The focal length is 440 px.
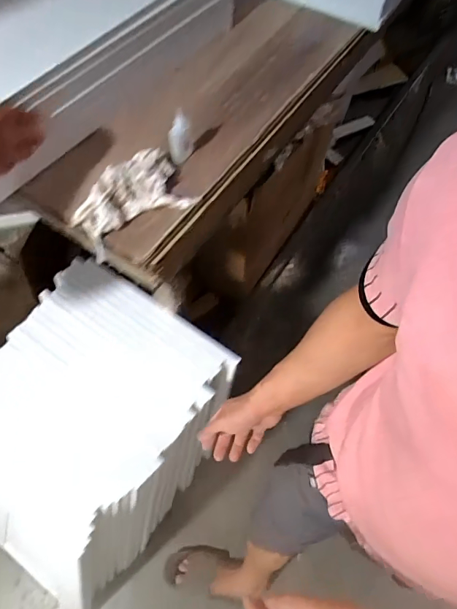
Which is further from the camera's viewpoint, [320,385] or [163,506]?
[163,506]

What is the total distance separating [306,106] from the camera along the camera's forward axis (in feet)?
3.362

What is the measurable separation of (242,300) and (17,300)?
2.631 feet

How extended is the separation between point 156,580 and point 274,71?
1.429 meters

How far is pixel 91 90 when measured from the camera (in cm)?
84.3

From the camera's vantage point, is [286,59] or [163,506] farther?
[163,506]

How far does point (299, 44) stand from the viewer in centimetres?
111.9

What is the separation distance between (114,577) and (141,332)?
2.668ft

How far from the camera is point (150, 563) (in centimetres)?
131.1

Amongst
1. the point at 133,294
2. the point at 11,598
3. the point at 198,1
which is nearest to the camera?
the point at 133,294

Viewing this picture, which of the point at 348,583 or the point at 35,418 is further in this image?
the point at 348,583

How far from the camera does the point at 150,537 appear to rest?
1.312 meters

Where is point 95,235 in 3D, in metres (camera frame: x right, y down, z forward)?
(-0.210, -0.109, 0.699)

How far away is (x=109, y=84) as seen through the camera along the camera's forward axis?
34.38 inches

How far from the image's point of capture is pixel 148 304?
0.918 m

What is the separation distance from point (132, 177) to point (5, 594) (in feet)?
4.267

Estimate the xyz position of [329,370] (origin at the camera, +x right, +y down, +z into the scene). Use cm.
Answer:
(13.2, 8.6, 57.6)

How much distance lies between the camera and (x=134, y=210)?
72.0 centimetres

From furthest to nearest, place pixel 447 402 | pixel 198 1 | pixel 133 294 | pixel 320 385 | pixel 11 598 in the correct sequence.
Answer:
pixel 11 598 > pixel 198 1 > pixel 133 294 > pixel 320 385 > pixel 447 402

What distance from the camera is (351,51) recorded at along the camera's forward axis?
114.9cm

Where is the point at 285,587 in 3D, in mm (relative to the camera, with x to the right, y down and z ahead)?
(174, 859, 1339)

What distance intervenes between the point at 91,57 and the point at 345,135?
2117mm

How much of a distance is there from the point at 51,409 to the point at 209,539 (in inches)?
28.91
